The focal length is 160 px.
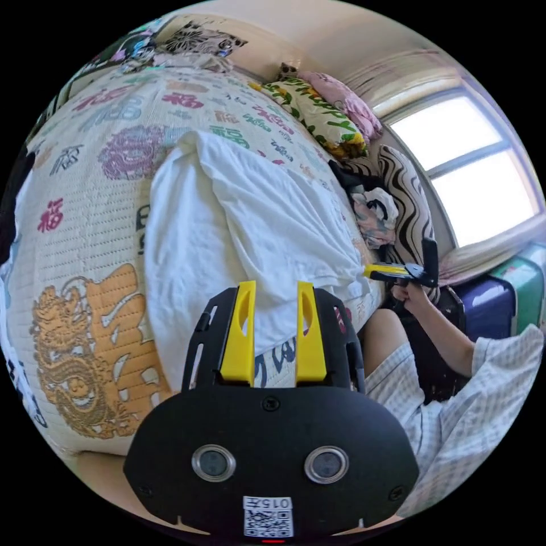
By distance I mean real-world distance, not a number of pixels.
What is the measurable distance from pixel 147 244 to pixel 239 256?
127 millimetres

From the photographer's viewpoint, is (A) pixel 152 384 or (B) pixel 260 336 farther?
(B) pixel 260 336

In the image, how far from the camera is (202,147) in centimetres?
21.1

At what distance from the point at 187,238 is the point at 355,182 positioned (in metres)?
0.92

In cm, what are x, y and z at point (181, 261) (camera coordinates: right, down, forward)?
(-11.8, -2.1, 18.0)

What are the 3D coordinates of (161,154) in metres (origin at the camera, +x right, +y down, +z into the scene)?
(-0.200, -0.218, 0.183)

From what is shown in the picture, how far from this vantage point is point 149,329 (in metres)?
0.14

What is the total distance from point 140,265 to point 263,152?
1.337 ft

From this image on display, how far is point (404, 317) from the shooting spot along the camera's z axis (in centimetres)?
67.1

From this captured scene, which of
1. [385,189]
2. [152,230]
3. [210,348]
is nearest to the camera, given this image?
[210,348]

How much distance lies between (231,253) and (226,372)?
0.19 metres

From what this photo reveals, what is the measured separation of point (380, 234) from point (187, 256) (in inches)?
32.34

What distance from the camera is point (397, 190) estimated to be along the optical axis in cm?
69.1

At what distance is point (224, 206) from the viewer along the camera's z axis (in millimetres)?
228

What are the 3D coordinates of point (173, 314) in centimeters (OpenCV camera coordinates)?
(-11.8, 4.1, 16.0)

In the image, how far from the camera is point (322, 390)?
0.161 feet

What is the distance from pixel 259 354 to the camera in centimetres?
21.5

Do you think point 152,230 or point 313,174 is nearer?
point 152,230

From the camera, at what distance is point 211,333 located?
77 millimetres

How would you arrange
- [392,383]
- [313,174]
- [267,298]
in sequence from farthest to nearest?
1. [313,174]
2. [392,383]
3. [267,298]

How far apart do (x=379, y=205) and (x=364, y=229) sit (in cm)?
14.8

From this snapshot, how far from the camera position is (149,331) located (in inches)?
5.44

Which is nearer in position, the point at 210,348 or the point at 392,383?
the point at 210,348
